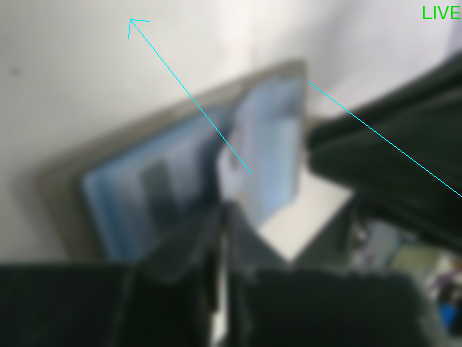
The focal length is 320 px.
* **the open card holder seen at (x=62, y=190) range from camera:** 0.106 meters
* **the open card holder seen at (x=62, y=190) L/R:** left
